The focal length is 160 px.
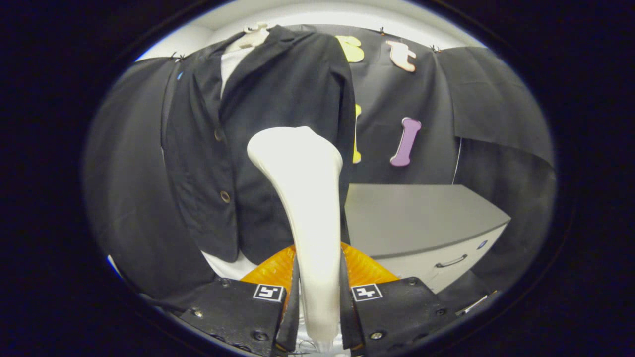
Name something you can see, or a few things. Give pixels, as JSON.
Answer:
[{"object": "pale hanger", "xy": [254, 35]}, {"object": "dark handle", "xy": [451, 263]}, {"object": "dark jacket", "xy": [278, 99]}, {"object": "grey-topped cabinet", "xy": [421, 218]}, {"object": "white garment steamer", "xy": [302, 199]}]

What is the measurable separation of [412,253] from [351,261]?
0.223 metres

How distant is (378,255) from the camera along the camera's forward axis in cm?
24.1

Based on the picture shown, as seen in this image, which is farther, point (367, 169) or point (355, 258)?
point (367, 169)

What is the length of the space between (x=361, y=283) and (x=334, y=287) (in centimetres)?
2.6

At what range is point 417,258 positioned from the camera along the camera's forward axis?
8.60 inches

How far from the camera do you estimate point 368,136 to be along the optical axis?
64.4 cm

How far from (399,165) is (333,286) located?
72.0 cm

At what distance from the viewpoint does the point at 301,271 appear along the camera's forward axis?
0.094 metres

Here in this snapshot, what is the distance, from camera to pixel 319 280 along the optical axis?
8.8 cm

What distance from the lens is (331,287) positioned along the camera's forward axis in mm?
84

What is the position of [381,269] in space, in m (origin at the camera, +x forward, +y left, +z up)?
(0.082, -0.038, -0.065)

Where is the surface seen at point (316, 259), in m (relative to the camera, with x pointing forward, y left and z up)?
(0.096, 0.004, -0.061)

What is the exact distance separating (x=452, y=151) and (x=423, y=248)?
737 millimetres

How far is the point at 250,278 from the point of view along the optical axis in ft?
0.229

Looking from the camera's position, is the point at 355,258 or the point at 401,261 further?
the point at 401,261

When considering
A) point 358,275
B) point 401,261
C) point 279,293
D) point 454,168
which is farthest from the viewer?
point 454,168

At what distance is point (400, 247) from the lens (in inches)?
10.20
